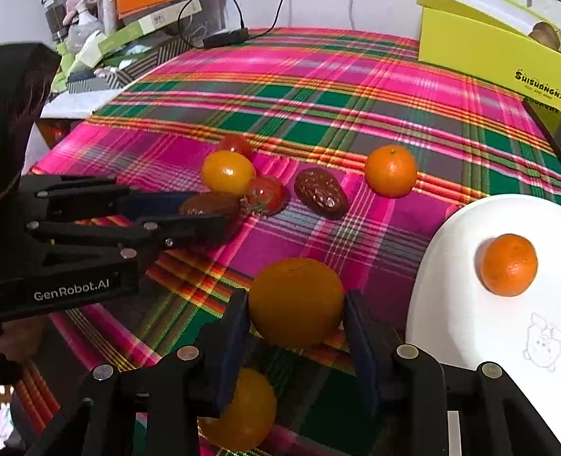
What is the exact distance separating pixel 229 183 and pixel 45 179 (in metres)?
0.13

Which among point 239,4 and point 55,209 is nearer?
point 55,209

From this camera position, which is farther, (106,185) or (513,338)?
(106,185)

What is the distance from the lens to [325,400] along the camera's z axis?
0.385 ft

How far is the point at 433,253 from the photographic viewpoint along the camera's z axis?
0.13 metres

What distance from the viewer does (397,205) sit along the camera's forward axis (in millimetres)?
186

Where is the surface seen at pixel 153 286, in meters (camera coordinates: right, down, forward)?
(-0.081, 0.037, 0.170)

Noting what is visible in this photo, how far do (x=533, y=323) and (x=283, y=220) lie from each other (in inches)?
6.80

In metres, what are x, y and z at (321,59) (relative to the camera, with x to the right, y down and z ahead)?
(0.060, -0.257, 0.387)

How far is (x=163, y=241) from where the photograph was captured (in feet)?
0.43

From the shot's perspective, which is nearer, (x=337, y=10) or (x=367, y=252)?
(x=367, y=252)

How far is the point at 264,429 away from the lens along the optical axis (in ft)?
0.32

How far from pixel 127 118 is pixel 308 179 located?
1.010 feet

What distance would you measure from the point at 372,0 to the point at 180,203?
0.64 metres

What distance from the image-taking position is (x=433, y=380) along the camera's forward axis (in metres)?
0.06

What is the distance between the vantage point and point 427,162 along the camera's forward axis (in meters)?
0.21

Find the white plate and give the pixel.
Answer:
(537, 400)

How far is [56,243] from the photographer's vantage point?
10.0cm
